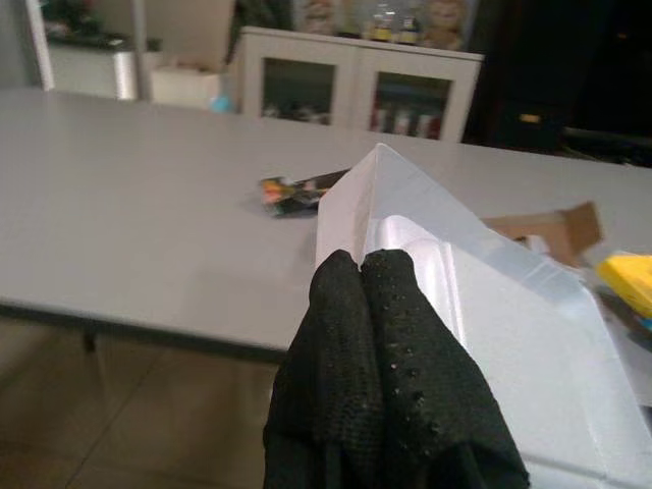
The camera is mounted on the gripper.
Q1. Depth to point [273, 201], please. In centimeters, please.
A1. About 40.1 centimeters.

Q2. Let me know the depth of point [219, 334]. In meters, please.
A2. 0.258 meters or so.

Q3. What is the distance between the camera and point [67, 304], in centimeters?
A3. About 27.1 centimeters.

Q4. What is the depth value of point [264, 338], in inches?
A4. It's about 10.1 inches away.

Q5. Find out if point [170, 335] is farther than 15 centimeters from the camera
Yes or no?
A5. yes

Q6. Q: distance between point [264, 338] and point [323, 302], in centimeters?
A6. Best guess: 19.5 centimeters.

